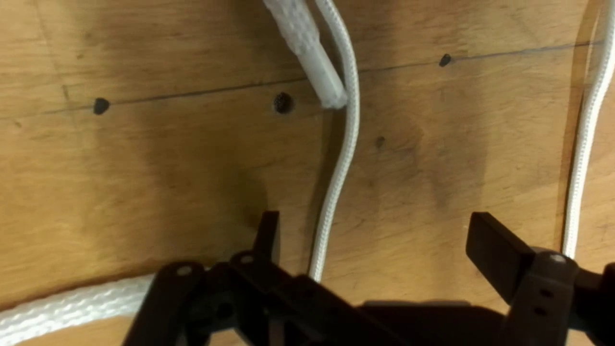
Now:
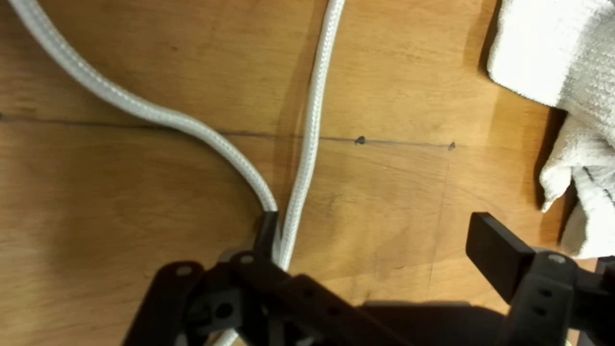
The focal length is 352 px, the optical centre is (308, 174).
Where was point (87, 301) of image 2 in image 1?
[482, 189]
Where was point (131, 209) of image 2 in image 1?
[512, 118]
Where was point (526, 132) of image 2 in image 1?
out of view
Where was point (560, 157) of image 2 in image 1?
out of view
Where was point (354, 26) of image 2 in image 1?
out of view
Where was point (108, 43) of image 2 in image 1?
out of view
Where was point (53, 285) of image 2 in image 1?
[466, 178]
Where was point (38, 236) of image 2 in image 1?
[461, 143]
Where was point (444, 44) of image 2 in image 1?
out of view
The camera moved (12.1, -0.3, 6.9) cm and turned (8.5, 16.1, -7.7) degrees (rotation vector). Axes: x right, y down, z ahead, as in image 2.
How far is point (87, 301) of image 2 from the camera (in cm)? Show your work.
In image 1: (482, 189)
Lens distortion: small
With the camera's turn undone = (482, 189) rotated by (-8.5, -16.1, 7.7) degrees = (367, 254)
Shift in x = 367 − 87 = 280 px
Pixels from centre = 367 − 308 = 59 px
Depth = (focal length × move right − pixels from centre × move ahead) / shift = (352 × 12.1 − 59 × 6.9) / 280 = (4259.2 − 407.1) / 280 = 3852.1 / 280 = 13.8 cm
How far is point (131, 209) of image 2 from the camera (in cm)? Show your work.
In image 1: (512, 118)
Lens distortion: small
With the camera's turn undone = (512, 118) rotated by (-8.5, -16.1, 7.7) degrees = (396, 192)
Shift in x = 396 − 131 = 265 px
Pixels from centre = 396 − 308 = 88 px
Depth = (focal length × move right − pixels from centre × move ahead) / shift = (352 × 12.1 − 88 × 6.9) / 265 = (4259.2 − 607.2) / 265 = 3652 / 265 = 13.8 cm
